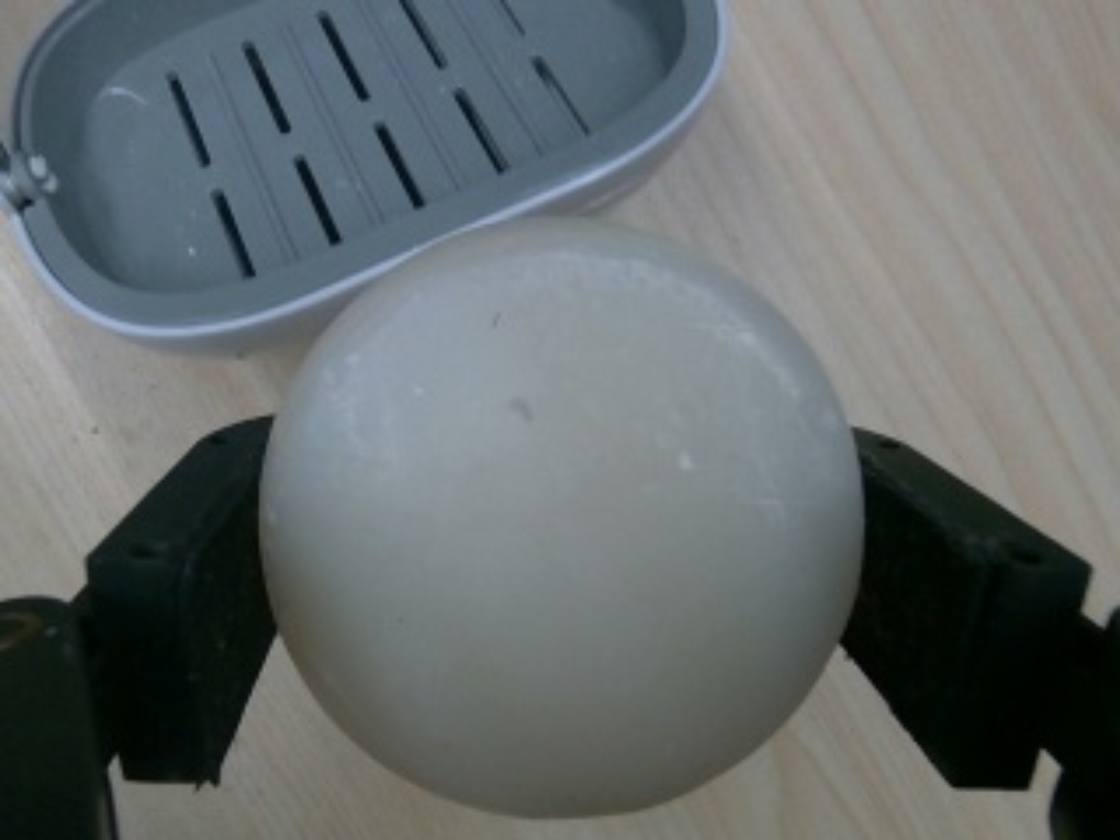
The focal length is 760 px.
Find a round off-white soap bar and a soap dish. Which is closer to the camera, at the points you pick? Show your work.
Round off-white soap bar: pixel (561, 516), depth ≈ 7.3 cm
Soap dish: pixel (351, 145), depth ≈ 14.1 cm
Comparison: 7.3 < 14.1
Closer: round off-white soap bar
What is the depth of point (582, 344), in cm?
7.4
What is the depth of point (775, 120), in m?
0.189
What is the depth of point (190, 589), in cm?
6.7
